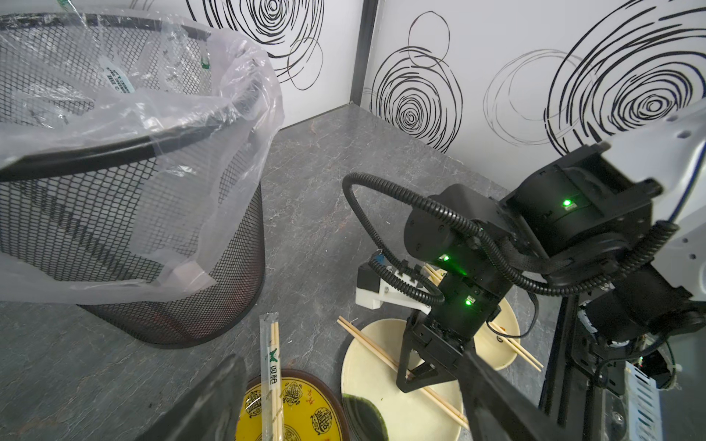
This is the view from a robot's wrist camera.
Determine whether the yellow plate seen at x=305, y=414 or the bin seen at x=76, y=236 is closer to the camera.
bin
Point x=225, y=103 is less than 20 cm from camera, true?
Yes
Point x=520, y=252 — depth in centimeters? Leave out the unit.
20
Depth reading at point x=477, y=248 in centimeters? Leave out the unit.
20
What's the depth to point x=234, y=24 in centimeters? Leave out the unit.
49
